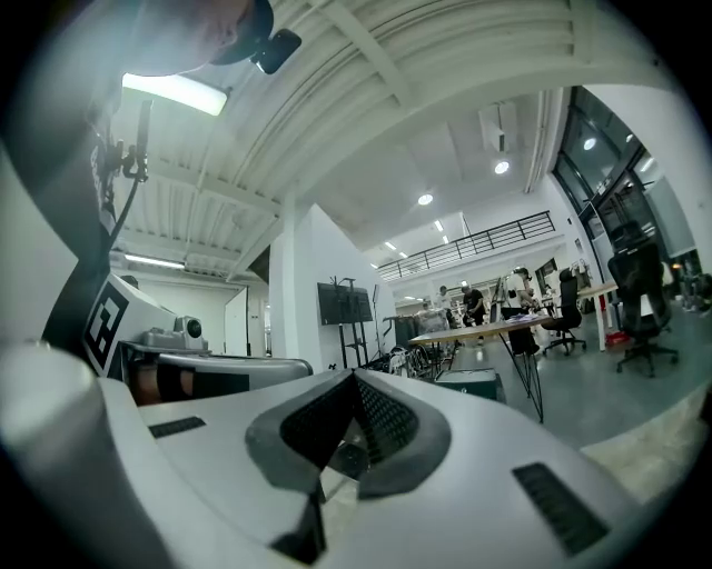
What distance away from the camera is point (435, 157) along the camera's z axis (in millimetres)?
4135

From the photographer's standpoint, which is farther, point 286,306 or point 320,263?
point 320,263

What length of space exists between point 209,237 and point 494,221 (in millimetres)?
8148

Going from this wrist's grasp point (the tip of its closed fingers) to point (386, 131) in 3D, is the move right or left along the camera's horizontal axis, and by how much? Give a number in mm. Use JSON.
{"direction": "right", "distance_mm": 245}

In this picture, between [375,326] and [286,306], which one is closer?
[286,306]

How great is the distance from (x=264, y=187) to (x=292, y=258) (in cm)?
100.4

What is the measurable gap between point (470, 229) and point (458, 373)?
22.567 ft

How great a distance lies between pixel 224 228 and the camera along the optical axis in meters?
2.050

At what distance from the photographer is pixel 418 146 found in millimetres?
3824

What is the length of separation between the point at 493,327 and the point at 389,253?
7454 mm

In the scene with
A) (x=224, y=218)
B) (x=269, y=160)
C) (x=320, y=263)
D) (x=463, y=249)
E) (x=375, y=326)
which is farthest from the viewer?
(x=463, y=249)

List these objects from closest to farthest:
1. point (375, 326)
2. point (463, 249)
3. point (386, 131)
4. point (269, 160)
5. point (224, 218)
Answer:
point (386, 131) → point (269, 160) → point (224, 218) → point (375, 326) → point (463, 249)

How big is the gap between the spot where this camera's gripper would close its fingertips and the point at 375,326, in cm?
348.1

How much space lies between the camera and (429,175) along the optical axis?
15.786ft

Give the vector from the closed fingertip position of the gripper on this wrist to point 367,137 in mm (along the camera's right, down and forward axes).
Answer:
(97, -1287, 1001)

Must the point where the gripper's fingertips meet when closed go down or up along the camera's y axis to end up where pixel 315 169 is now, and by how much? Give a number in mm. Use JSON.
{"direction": "up", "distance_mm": 1229}

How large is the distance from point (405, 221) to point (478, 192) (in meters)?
3.162

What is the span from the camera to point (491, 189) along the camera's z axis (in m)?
4.735

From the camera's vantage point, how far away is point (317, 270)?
108.24 inches

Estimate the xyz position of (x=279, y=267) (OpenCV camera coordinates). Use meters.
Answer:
(-1.027, -0.254, 2.103)

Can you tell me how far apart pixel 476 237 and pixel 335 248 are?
209.48 inches

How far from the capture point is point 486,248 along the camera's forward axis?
5.070 metres

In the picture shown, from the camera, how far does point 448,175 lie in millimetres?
4744

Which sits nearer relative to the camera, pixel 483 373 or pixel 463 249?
pixel 483 373

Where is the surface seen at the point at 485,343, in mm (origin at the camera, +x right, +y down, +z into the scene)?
(3265, 1466, 3496)

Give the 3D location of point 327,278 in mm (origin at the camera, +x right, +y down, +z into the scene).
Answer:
(-511, -138, 2892)

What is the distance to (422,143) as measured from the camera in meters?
3.749
